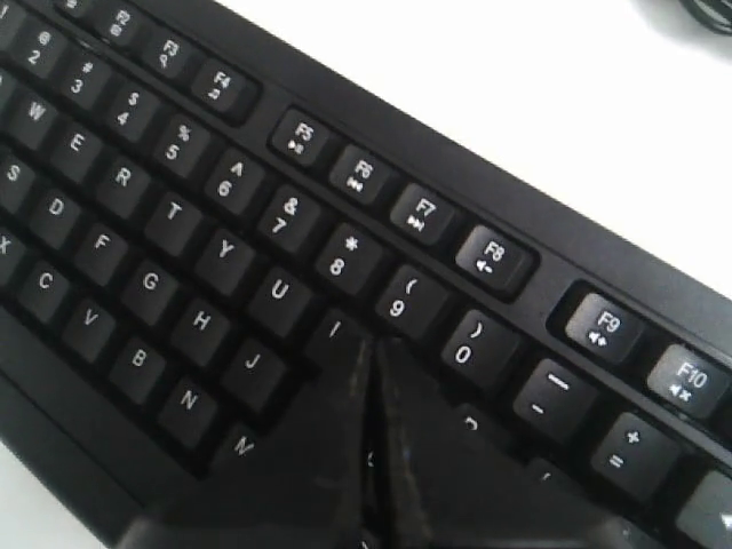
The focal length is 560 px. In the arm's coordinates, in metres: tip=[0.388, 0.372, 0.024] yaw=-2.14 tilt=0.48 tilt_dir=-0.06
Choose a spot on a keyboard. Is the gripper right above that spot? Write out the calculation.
Keyboard: pixel (220, 212)
Spot straight below the gripper: (387, 395)
Error right in the image ~ -0.049 m
Error up in the image ~ 0.046 m
Image right, in the arm's axes = (cos(yaw), sin(yaw)) = (cos(-2.14), sin(-2.14)) = (-0.539, -0.842)
Image up, in the arm's axes = (-sin(yaw), cos(yaw)) = (0.842, -0.539)
Move = error right * image right + error up * image up = -0.049 * (-0.539, -0.842) + 0.046 * (0.842, -0.539) = (0.065, 0.016) m
New position = tip + move = (0.388, 0.372) + (0.065, 0.016) = (0.453, 0.388) m
Distance to move = sqrt(0.065**2 + 0.016**2) = 0.067 m
Lined up (within 0.02 m)? 0.067 >= 0.02, so no
